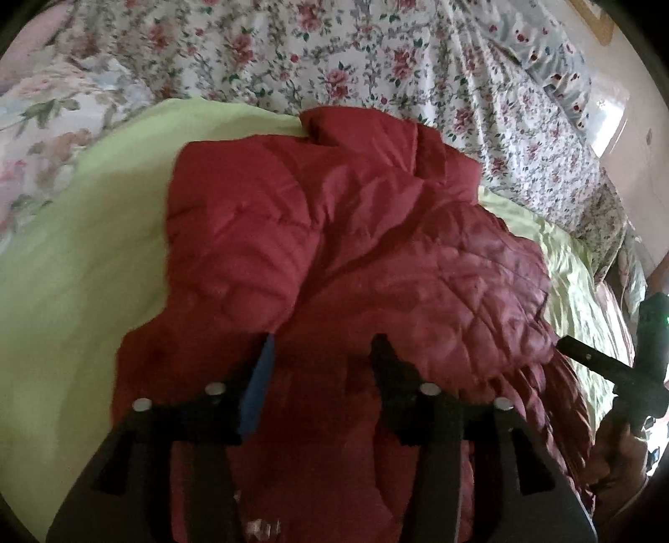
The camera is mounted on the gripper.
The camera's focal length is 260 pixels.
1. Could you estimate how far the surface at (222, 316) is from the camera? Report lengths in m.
0.122 m
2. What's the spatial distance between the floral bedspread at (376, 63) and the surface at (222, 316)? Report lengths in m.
0.370 m
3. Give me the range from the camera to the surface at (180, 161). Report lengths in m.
0.171 m
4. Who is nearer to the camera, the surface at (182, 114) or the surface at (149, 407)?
the surface at (149, 407)
